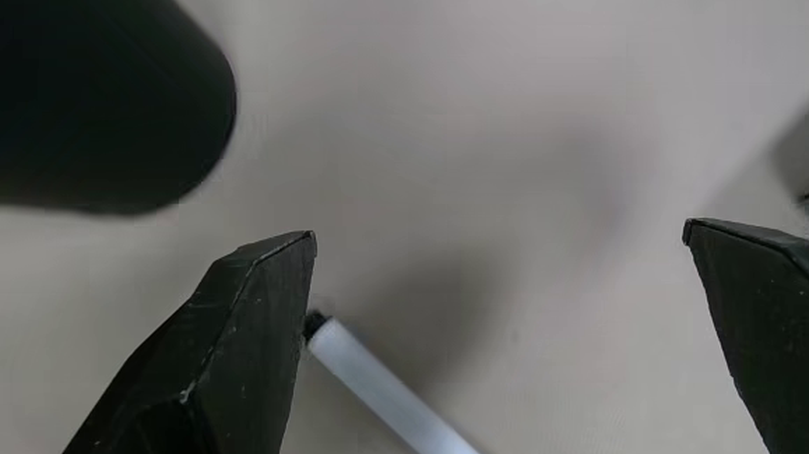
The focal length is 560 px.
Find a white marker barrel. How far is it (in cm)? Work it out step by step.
Position in the image: (398, 411)
Endpoints: (391, 429), (420, 398)
Span in pixels = √((420 − 391)² + (429 − 398)²) = 42 px
Physical span ≈ 1.0 cm
Distance from the camera = focal length × physical span ÷ span in pixels = 560 × 1.0 ÷ 42 = 13.3 cm
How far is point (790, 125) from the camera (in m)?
0.144
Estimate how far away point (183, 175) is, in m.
0.149
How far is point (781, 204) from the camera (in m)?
0.141
